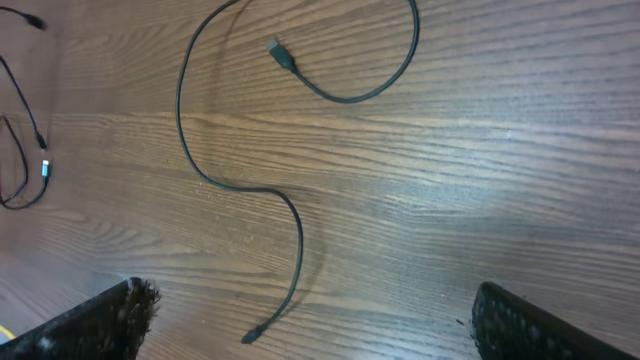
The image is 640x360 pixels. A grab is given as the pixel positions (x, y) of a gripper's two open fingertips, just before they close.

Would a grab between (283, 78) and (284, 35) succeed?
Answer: No

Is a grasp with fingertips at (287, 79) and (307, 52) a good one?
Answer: No

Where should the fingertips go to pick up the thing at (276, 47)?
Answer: [[272, 69], [294, 42]]

